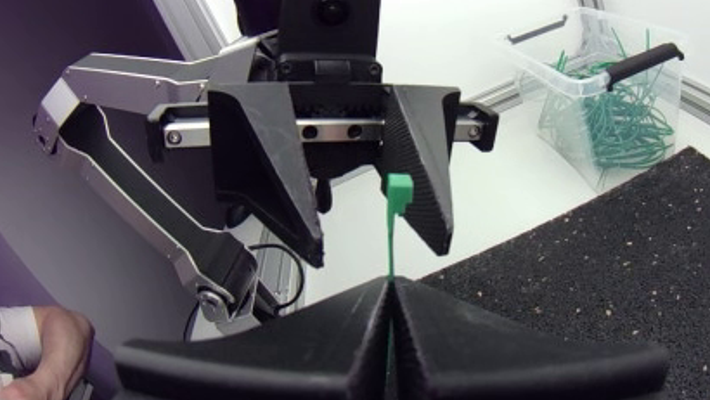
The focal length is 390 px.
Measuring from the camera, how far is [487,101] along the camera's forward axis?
72.2 centimetres

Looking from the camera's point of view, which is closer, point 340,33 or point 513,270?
point 340,33

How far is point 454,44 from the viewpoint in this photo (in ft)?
2.287

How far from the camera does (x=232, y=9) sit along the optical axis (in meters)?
0.649

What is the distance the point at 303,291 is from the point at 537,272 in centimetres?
32.7

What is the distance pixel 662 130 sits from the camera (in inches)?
15.00

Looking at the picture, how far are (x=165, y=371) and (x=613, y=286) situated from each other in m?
0.400

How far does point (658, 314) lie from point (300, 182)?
0.347m

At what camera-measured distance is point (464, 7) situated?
659 mm

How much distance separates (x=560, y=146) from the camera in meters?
0.517

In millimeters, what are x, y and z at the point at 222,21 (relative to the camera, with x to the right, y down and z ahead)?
(-255, -328, 655)

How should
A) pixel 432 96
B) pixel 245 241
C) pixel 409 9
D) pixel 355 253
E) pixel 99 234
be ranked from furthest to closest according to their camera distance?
pixel 99 234 > pixel 245 241 > pixel 409 9 > pixel 355 253 > pixel 432 96

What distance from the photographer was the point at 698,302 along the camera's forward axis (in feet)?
0.821

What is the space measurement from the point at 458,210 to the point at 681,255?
0.322 meters

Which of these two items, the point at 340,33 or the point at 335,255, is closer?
the point at 340,33

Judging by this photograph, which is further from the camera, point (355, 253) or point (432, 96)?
point (355, 253)

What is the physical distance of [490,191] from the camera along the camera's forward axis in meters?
0.556

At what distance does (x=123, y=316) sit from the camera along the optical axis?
1.302 m

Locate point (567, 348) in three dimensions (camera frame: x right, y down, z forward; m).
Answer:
(0.026, 0.019, 0.042)

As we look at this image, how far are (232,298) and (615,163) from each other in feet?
1.610

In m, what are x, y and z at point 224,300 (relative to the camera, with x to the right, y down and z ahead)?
(-0.147, 0.112, 0.414)

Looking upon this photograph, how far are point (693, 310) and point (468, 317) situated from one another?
0.348 metres

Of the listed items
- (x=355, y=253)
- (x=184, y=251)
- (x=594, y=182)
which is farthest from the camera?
(x=355, y=253)
